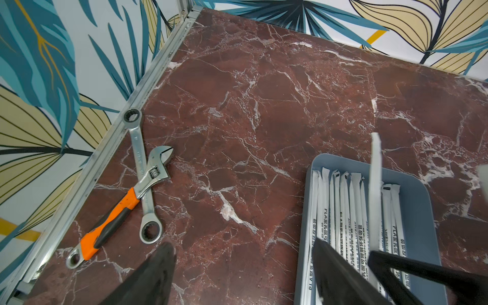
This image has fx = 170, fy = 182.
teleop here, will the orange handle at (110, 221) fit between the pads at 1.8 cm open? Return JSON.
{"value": false}
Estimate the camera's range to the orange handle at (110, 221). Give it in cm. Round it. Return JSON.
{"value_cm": 25}
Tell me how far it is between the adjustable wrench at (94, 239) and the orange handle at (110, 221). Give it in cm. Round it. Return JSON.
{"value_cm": 3}
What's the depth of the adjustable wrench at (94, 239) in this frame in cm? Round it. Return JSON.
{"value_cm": 24}
